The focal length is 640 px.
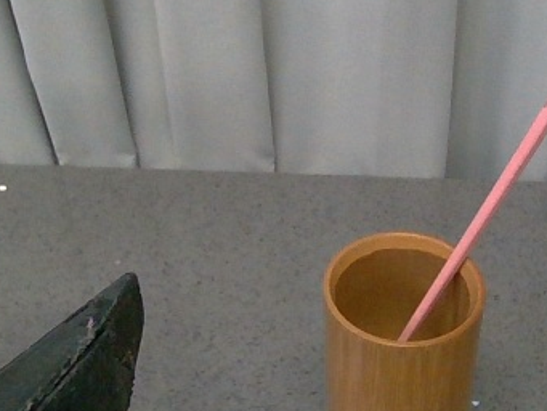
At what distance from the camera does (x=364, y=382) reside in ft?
1.006

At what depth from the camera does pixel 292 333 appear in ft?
1.527

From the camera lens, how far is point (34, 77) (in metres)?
0.597

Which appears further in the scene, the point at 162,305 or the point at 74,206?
the point at 74,206

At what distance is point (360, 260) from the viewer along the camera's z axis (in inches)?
13.27

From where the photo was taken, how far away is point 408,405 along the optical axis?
30.6 cm

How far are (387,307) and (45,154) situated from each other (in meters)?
0.435

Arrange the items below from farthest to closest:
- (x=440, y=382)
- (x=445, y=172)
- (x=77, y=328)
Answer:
(x=445, y=172)
(x=440, y=382)
(x=77, y=328)

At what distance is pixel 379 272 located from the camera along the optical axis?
1.133 feet

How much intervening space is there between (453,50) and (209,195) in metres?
0.260

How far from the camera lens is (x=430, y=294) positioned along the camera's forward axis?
1.095 feet

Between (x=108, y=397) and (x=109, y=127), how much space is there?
1.854 ft

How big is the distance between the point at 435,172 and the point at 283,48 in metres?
0.192

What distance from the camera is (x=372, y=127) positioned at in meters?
0.591

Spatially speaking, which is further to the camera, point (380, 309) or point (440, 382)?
point (380, 309)

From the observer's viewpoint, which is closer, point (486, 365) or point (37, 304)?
point (486, 365)

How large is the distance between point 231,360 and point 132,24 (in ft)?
1.034

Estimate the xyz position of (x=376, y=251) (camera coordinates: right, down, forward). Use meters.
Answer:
(0.055, 0.024, 0.338)

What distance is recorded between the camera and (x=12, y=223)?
591 mm

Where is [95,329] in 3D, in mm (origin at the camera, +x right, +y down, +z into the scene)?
(-23, 16, 88)

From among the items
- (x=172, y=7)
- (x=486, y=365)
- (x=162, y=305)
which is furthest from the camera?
(x=172, y=7)

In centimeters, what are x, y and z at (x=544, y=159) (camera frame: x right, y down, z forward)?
(26.5, -4.4, 59.9)

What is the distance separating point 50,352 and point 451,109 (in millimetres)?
560
